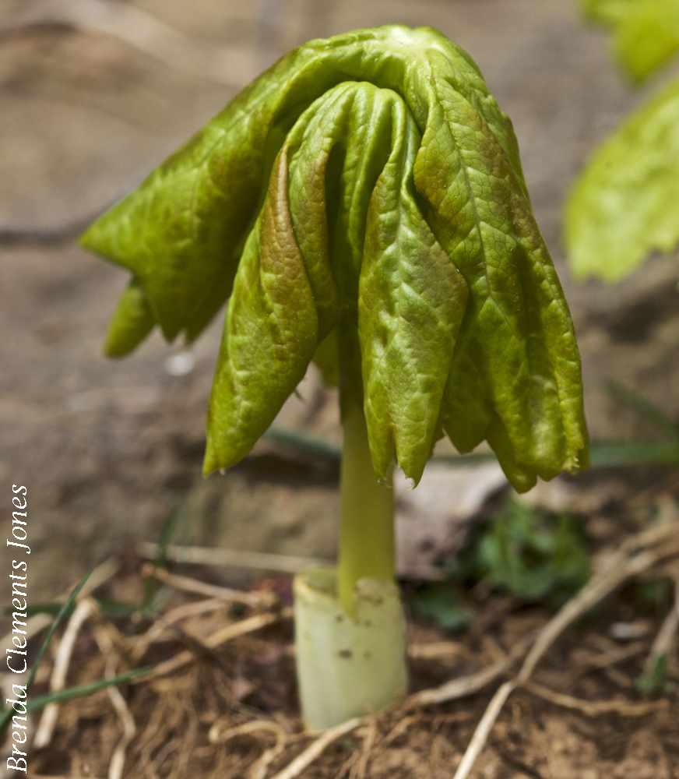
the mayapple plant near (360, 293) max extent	7.5 centimetres
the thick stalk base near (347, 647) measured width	1.5 centimetres
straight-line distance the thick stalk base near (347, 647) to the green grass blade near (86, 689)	3.5 centimetres
